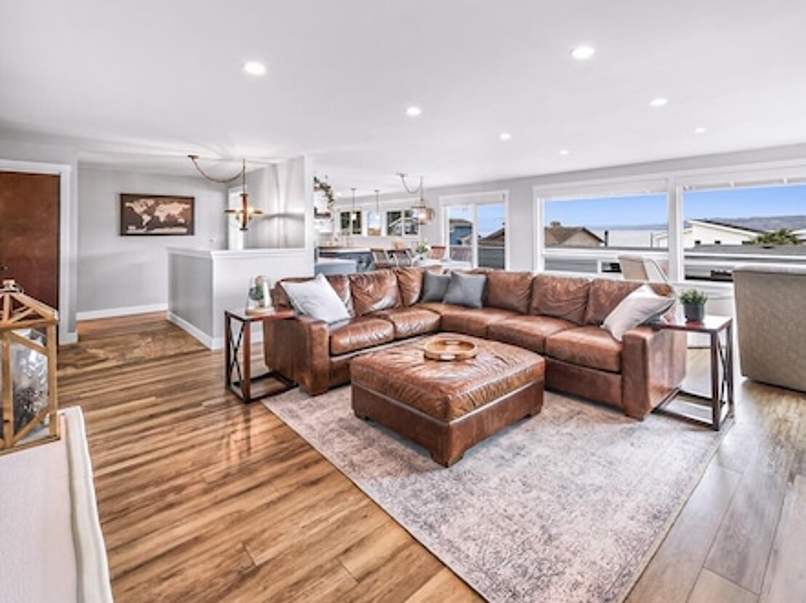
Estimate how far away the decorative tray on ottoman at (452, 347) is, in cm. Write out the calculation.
Edges: (422, 349), (476, 348)
Physical size ≈ 35.5 cm
Size in pixels = sqrt((476 - 422)^2 + (349 - 348)^2) = 54 px
Focal length ≈ 430 px
Distance = focal length * physical size / size in pixels = 430 * 35.5 / 54 = 282.7 cm
